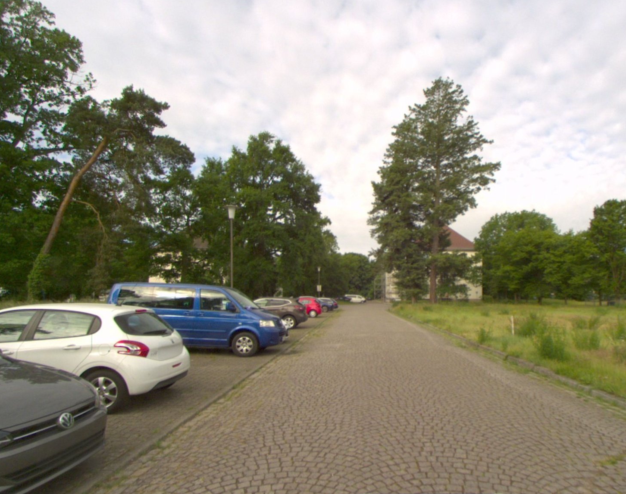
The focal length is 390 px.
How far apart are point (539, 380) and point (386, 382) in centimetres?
326

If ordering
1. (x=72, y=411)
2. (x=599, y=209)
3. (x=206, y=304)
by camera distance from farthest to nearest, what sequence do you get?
1. (x=599, y=209)
2. (x=206, y=304)
3. (x=72, y=411)

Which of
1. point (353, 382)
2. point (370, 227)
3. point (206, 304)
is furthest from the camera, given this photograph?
point (370, 227)

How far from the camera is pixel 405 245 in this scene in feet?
169

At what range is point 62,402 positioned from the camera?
12.3ft

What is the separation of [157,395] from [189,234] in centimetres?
4264

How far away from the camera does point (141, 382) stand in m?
5.50

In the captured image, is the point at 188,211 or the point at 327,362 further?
the point at 188,211

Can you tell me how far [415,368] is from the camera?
885cm

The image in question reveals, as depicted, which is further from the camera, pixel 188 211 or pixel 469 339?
pixel 188 211

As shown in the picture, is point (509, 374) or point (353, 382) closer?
point (353, 382)

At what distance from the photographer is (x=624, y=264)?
116 feet

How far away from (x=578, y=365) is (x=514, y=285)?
49.9 meters

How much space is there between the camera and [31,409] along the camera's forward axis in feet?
11.4

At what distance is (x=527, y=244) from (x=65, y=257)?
174 ft

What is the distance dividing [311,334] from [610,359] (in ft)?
39.6

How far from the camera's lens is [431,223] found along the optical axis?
159ft

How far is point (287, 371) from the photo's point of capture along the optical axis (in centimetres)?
890

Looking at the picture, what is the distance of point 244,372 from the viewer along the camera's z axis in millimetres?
9061

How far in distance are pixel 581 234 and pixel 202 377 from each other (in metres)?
53.2

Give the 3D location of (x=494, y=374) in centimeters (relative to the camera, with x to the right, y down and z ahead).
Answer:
(418, 288, 818)

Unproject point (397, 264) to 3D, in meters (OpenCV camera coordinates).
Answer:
(11.39, 2.27, 50.29)

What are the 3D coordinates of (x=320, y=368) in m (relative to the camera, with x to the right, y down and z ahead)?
(0.23, 2.85, 8.94)
